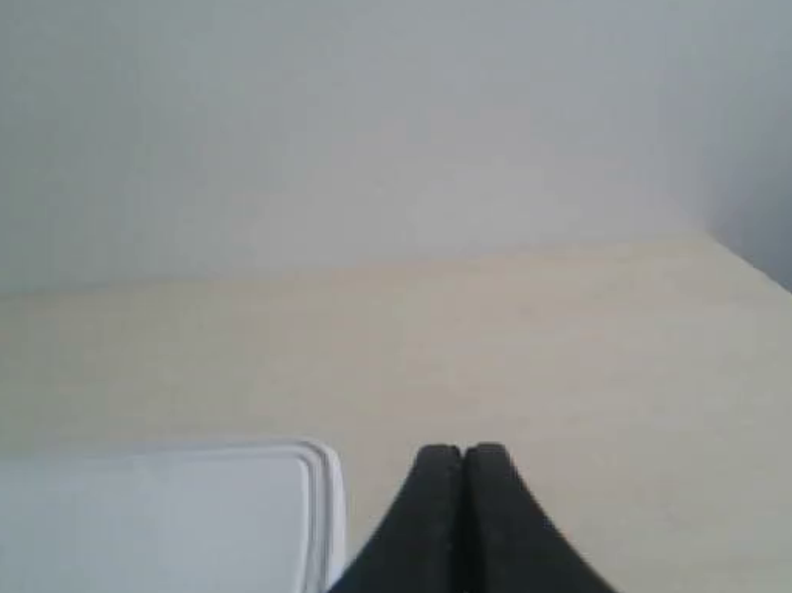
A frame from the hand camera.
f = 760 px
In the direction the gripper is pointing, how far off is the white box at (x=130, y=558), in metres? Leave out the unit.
0.227
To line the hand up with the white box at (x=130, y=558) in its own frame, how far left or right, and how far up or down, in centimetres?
16.6 to the left / 19.7 down
